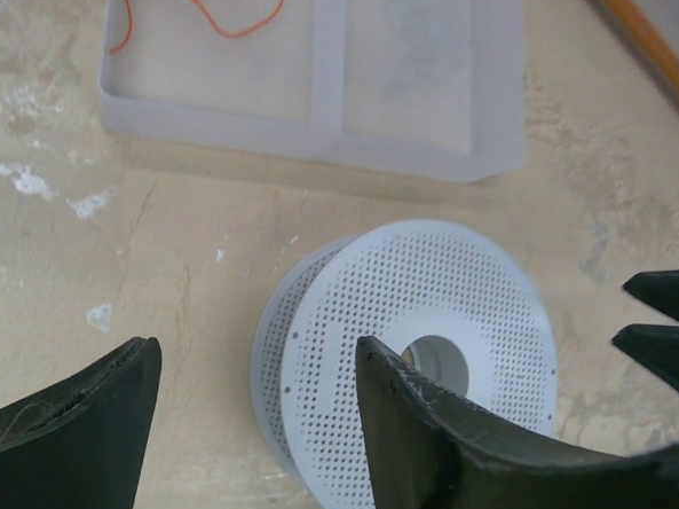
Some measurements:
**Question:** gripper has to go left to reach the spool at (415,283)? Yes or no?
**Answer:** no

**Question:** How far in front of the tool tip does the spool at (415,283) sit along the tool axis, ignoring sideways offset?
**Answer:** about 113 mm

